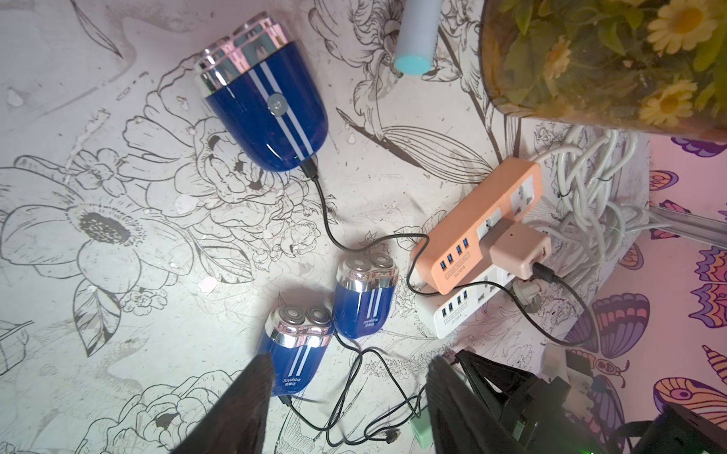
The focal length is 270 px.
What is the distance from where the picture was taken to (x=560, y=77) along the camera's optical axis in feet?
0.63

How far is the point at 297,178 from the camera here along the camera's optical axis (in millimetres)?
193

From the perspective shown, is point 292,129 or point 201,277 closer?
point 292,129

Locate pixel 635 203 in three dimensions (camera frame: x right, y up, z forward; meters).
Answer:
(0.535, 0.045, 0.552)

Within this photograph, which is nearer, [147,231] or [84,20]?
[84,20]

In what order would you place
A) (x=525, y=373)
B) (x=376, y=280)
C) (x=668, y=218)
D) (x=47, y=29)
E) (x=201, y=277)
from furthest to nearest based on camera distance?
1. (x=668, y=218)
2. (x=525, y=373)
3. (x=376, y=280)
4. (x=201, y=277)
5. (x=47, y=29)

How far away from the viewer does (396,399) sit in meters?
0.36

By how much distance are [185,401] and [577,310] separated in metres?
0.72

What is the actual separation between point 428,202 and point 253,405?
22.1 cm

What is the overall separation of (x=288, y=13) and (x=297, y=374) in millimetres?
238

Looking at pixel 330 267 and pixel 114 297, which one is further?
pixel 330 267

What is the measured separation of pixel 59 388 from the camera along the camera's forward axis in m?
0.16

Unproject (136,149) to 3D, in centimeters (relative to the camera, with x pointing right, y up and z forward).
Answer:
(-12.6, 4.1, 14.2)

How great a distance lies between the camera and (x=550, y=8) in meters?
0.18

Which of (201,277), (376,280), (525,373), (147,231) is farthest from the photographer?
(525,373)

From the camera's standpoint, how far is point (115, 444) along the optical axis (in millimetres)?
195

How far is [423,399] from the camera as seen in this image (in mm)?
400

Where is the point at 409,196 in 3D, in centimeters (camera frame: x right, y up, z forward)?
(4.2, 2.7, 25.1)

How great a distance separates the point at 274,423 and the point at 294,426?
1.03 inches

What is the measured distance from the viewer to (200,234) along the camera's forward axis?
0.17 metres

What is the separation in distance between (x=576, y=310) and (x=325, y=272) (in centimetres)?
63.1

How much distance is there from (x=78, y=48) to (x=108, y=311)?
0.14 metres

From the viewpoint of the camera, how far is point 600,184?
39.5 cm
